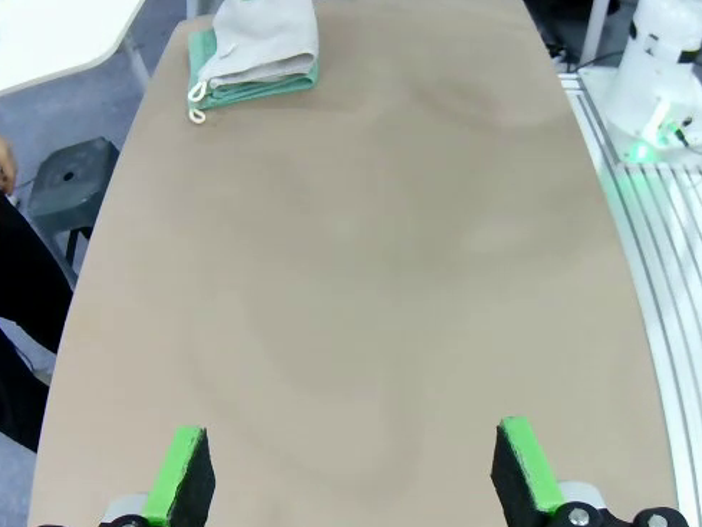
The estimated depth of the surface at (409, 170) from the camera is 577 mm.
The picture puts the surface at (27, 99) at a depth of 2319 mm.
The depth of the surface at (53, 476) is 418 mm.
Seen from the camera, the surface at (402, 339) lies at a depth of 466 mm.
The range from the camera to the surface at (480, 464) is 398 mm.
